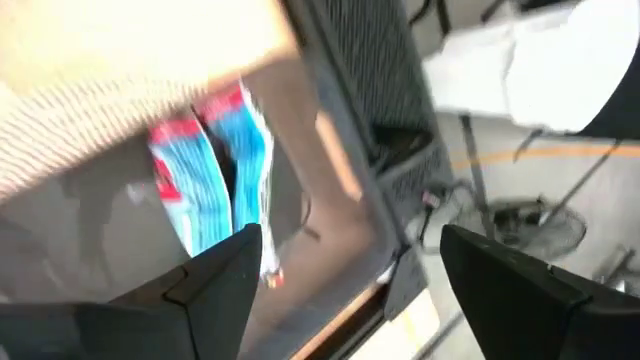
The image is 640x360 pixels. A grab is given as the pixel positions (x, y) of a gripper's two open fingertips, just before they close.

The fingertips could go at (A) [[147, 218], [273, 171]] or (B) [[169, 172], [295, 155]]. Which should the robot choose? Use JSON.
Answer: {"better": "A", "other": "finger_hits_object"}

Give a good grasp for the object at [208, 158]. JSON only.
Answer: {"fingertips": [[135, 192], [271, 170]]}

